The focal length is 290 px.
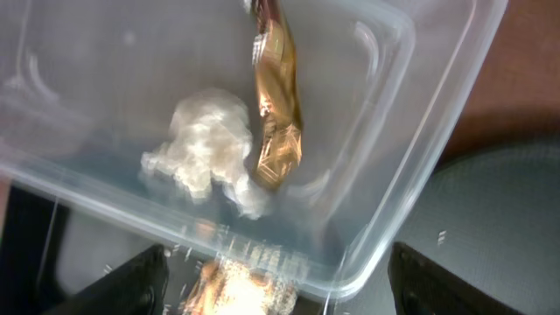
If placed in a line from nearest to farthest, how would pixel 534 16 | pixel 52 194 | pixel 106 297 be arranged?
pixel 106 297 → pixel 534 16 → pixel 52 194

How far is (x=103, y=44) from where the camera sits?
23.9cm

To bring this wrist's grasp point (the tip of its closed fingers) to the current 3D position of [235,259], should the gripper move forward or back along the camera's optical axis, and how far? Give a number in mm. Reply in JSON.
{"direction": "forward", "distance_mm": 68}

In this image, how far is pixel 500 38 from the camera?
0.227 meters

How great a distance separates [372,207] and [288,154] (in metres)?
0.093

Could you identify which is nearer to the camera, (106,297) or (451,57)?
(106,297)

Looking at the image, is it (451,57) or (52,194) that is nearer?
(451,57)

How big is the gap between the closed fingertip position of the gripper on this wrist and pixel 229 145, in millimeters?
136

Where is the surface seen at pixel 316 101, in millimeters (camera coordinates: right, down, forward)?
(30, -47, 239)

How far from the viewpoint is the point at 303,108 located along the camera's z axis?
0.241 meters

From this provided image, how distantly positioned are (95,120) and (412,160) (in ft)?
0.922

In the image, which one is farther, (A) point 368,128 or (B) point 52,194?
(B) point 52,194

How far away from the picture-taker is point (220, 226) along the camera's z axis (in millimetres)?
264

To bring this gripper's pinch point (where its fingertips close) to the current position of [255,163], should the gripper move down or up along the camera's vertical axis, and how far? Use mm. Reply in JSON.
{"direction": "up", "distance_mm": 29}

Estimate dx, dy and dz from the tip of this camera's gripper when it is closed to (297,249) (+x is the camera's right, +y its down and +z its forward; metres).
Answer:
(0.017, 0.051, 0.167)

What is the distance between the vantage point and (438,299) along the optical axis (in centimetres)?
6.8

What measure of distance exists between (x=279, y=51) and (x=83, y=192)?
0.158m

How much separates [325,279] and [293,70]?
0.493 ft

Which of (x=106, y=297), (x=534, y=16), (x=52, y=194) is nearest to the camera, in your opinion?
(x=106, y=297)

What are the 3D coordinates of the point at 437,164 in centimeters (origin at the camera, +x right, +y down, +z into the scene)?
(13.5, 0.6, 24.5)

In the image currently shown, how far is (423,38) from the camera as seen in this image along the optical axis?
230 mm

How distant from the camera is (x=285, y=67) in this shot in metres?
0.214

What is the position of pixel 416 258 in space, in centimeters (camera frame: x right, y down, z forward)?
(3.8, 2.8, 7.9)

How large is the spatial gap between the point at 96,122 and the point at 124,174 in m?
0.052

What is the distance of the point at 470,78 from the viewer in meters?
0.234

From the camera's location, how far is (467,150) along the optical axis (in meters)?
0.243

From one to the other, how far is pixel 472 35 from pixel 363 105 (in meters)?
0.103
